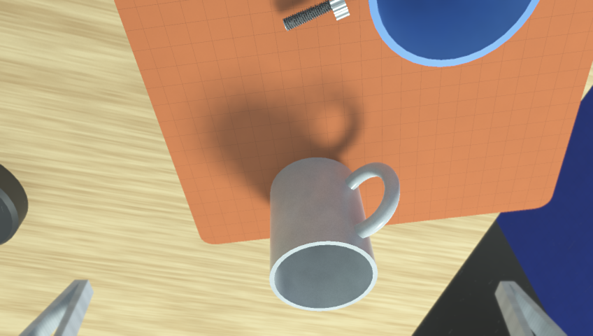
From the lens, the mug at (325, 218) is about 287 mm away.
A straight line from the mug at (325, 218) to the bolt at (317, 11) would be 124 mm long.
Between pixel (189, 298) and the bolt at (317, 11), the greater distance from the camera belongs to pixel (189, 298).
